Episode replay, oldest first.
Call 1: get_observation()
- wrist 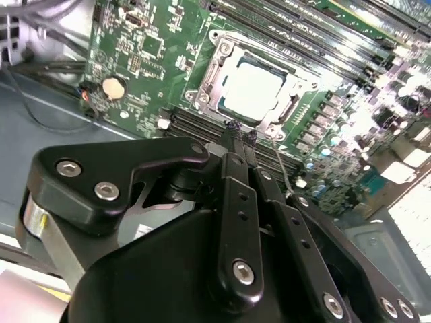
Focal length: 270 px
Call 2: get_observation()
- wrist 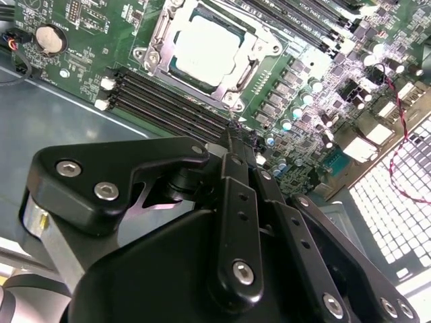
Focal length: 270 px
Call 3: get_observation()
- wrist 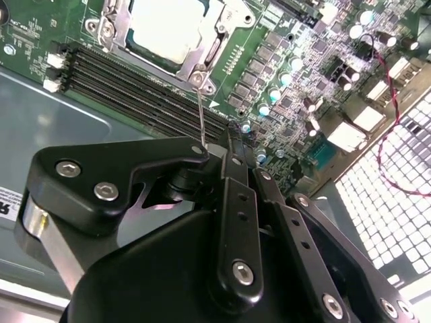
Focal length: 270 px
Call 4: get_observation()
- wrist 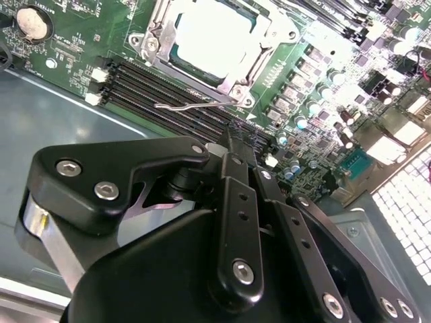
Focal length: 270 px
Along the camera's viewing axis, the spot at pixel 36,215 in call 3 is 7.2 centimeters out.
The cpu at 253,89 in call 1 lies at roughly 22.7 centimeters from the camera.
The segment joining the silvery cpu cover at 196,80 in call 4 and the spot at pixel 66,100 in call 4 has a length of 10.5 centimeters.
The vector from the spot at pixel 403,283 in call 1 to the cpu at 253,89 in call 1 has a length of 18.8 centimeters.
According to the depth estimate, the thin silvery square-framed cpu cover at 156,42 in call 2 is 20.4 centimeters from the camera.
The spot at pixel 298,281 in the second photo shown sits 7.0 centimeters from the camera.
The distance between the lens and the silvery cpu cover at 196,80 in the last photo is 20.0 centimeters.
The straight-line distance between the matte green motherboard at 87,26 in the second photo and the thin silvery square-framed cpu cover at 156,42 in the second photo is 5.6 centimeters.
